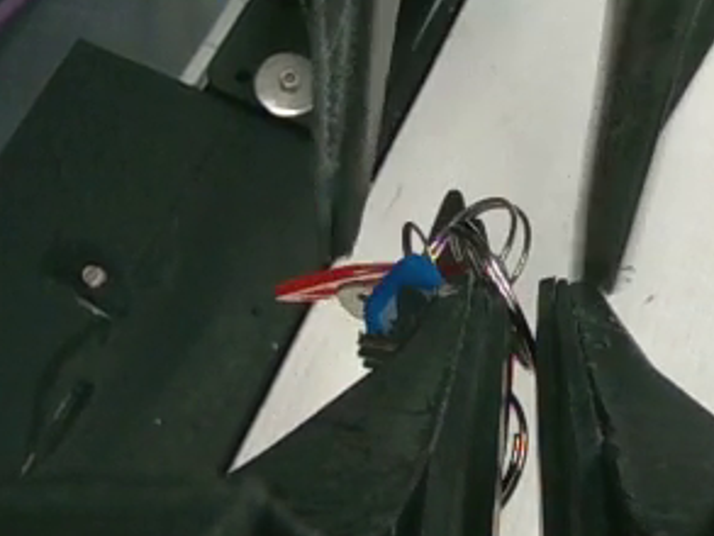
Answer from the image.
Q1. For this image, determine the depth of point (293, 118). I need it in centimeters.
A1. Looks like 43.5 centimeters.

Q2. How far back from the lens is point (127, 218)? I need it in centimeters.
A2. It's roughly 42.4 centimeters from the lens.

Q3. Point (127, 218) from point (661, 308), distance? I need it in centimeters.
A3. Looks like 21.2 centimeters.

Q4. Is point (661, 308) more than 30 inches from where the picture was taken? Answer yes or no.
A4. No

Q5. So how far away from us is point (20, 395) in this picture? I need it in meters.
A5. The camera is 0.402 meters from point (20, 395).

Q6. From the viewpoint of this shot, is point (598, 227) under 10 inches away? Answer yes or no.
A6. Yes

